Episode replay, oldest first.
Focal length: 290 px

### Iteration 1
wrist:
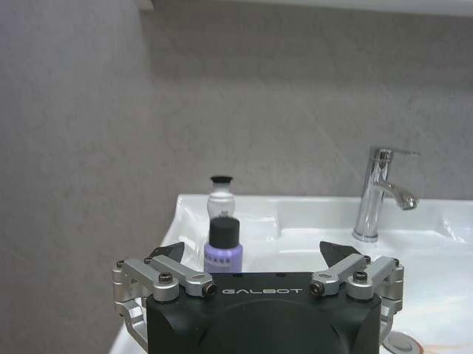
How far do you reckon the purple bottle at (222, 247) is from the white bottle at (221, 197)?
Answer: 4.6 inches.
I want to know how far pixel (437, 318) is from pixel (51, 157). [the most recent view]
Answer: 32.0 inches.
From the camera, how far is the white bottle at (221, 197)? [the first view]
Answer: 16.8 inches.

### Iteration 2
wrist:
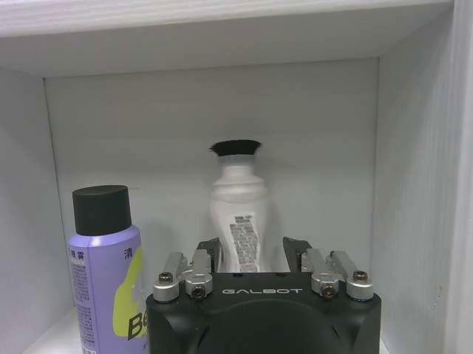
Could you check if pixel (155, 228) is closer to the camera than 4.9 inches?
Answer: No.
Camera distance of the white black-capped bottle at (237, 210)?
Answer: 7.2 inches.

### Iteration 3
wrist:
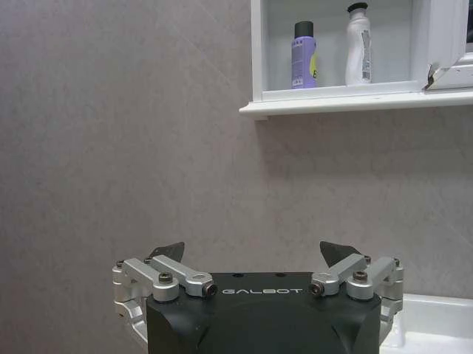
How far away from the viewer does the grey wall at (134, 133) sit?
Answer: 24.2 inches.
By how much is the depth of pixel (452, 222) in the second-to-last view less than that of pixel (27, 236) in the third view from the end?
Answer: 19.7 inches.

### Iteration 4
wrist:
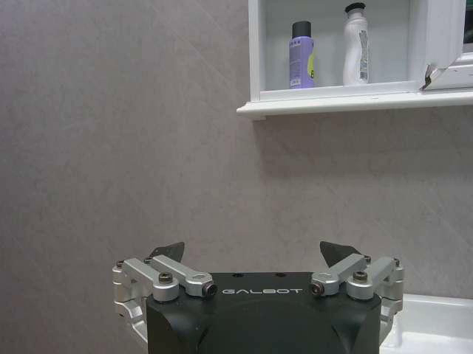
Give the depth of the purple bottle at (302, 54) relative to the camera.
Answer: 17.5 inches.
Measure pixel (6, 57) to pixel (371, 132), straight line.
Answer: 31.9 inches.
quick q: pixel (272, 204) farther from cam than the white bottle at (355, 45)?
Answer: Yes.
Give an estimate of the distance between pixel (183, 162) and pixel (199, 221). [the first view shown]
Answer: 5.2 inches.
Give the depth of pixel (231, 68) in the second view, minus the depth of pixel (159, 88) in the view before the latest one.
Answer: -14.4 inches.

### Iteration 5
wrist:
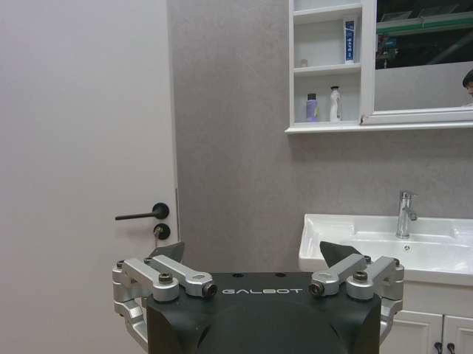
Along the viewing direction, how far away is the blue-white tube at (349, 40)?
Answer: 39.7 inches.
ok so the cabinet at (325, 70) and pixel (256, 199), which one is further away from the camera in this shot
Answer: Pixel (256, 199).
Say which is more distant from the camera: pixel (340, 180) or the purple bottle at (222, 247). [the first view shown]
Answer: Pixel (340, 180).
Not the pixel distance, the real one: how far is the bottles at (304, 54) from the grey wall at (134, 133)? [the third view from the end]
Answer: 14.8 inches.
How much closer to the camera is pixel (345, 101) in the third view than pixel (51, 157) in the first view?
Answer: 7.3 inches.
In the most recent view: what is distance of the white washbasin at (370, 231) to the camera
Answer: 44.7 inches.
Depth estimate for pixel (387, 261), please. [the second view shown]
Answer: 8.1 inches.
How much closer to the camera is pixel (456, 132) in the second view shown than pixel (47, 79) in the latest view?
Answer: 23.1 inches.
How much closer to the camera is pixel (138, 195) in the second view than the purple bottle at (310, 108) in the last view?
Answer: 30.6 inches.
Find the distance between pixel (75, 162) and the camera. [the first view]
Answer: 23.7 inches.
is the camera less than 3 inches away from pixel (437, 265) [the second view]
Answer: No.
